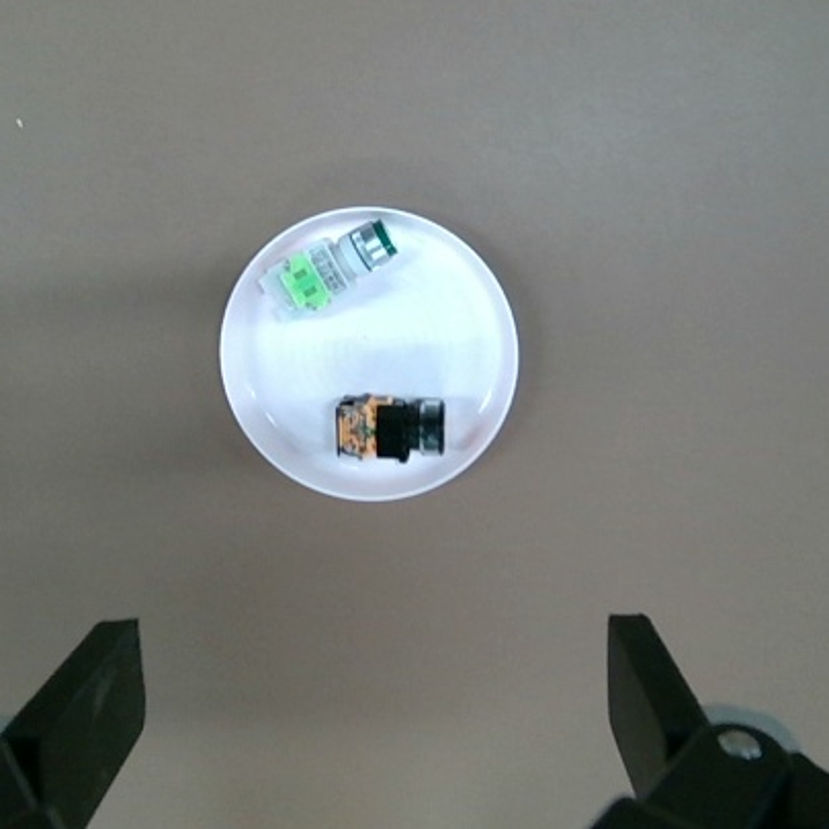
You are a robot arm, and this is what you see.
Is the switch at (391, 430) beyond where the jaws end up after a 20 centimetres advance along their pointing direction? Yes.
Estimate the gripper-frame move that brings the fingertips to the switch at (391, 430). 0.7 centimetres to the left; 3.1 centimetres down; 31.8 centimetres forward.
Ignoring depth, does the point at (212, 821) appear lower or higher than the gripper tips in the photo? Lower.
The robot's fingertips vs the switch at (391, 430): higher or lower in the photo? Lower.
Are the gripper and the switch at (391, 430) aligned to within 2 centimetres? No.
